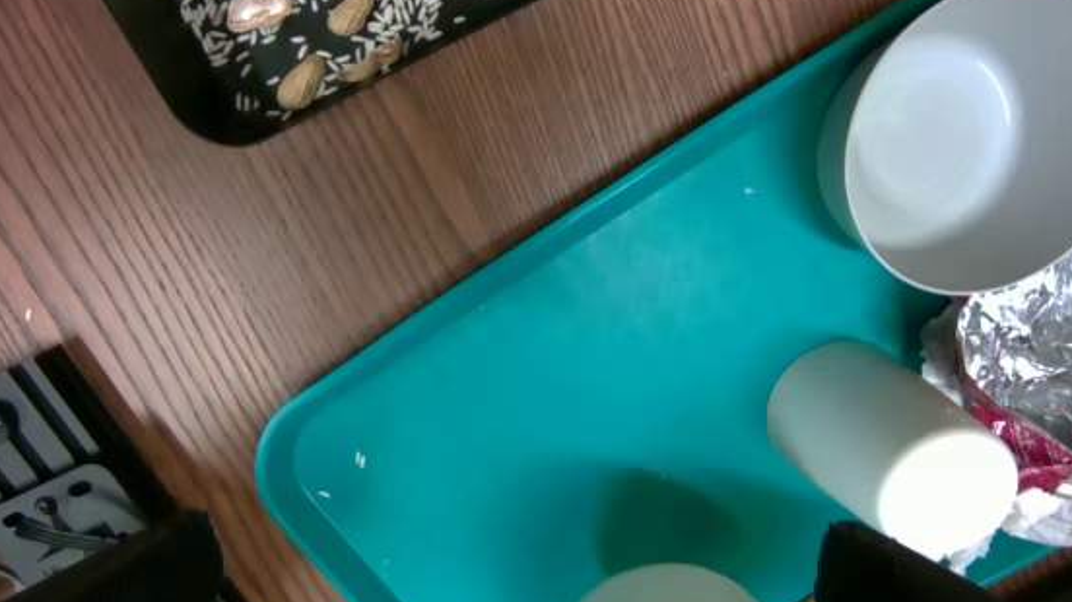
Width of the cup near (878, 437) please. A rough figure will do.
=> Approximately 6 centimetres
